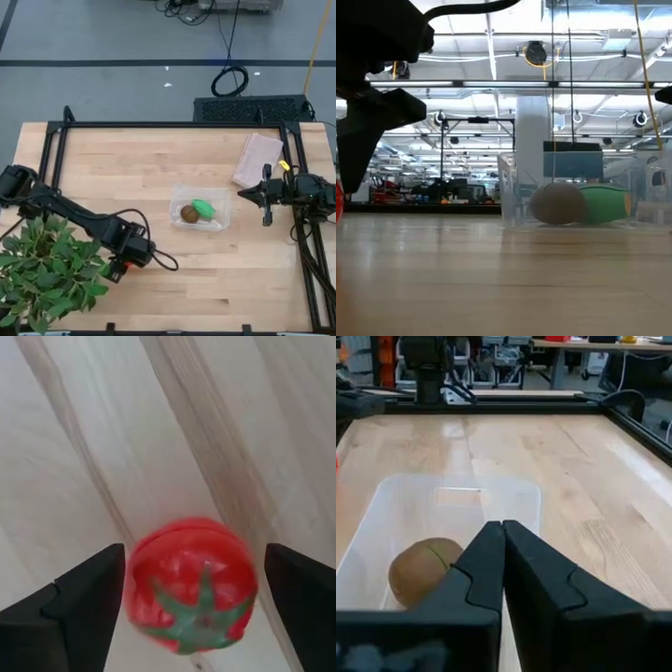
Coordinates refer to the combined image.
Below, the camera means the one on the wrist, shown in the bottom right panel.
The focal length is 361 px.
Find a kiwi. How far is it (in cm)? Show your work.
Position in the image: (424, 569)
Edges: (394, 593), (448, 539)
Size in pixels = sqrt((448 - 394)^2 + (593 - 539)^2) = 76 px
True size: about 6.2 cm
Distance from the camera = focal length * true size / size in pixels = 361 * 6.2 / 76 = 29.5 cm
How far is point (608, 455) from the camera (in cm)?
57.8
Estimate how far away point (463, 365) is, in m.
2.250
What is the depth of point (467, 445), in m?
0.595
